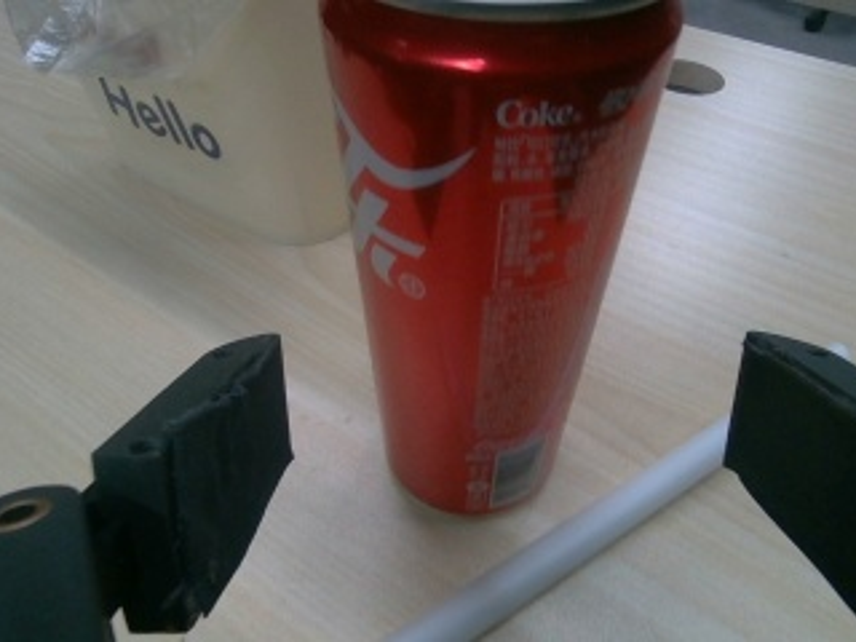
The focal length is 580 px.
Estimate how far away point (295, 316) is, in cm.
23.1
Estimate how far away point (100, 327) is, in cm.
22.6
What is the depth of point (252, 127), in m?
0.212
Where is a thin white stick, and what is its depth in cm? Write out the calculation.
Location: (506, 587)
Opposite edges: (558, 527), (582, 562)
Size in pixels = sqrt((582 - 558)^2 + (562 - 527)^2) = 42 px
Actual size ≈ 1.2 cm
Depth = focal length * actual size / size in pixels = 580 * 1.2 / 42 = 16.6 cm
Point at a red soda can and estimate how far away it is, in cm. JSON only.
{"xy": [498, 92], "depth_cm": 7.7}
